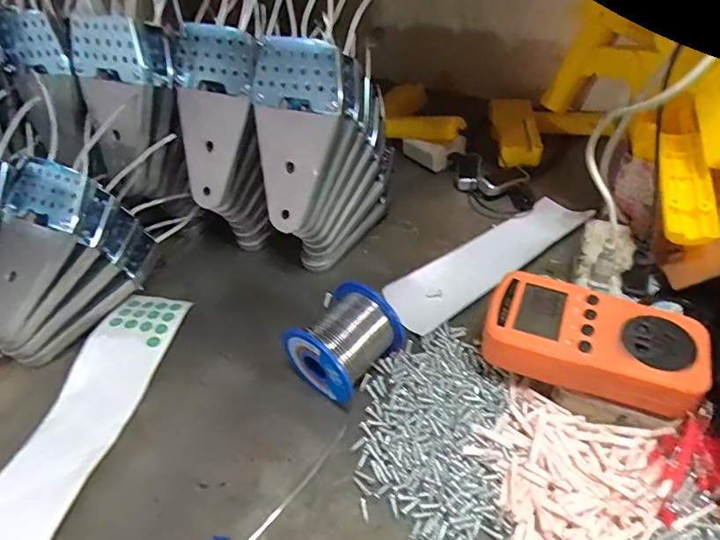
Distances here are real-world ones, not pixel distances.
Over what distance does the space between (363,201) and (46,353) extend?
289 mm

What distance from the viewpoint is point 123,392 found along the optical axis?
363 mm

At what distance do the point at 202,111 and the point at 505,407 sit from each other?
31.6cm

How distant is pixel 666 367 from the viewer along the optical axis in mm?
288

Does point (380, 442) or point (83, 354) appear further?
point (83, 354)

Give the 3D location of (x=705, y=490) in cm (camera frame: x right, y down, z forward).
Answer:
(20.2, 12.9, 28.7)

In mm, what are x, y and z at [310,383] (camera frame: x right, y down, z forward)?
(-36, 81, 351)

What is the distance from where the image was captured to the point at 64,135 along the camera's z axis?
0.390 m

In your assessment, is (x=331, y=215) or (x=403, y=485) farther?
(x=331, y=215)

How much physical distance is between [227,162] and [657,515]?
0.377 meters

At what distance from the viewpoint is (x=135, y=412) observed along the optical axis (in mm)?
354

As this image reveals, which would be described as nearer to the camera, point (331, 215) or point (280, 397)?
point (280, 397)

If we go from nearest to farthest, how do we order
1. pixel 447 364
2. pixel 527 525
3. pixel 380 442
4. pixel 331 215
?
pixel 527 525 < pixel 380 442 < pixel 447 364 < pixel 331 215

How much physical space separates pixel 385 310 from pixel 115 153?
0.257 m

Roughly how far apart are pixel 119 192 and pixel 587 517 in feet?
1.343

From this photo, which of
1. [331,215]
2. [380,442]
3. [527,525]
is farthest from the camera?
[331,215]

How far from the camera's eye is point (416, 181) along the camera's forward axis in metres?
0.545

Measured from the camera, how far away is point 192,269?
1.537 feet

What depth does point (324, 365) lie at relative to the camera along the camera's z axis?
12.77 inches

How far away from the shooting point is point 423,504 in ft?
0.984

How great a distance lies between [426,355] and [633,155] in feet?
0.797

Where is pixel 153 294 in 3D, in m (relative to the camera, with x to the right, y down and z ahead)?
(-0.182, 0.021, 0.433)

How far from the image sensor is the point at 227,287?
468mm
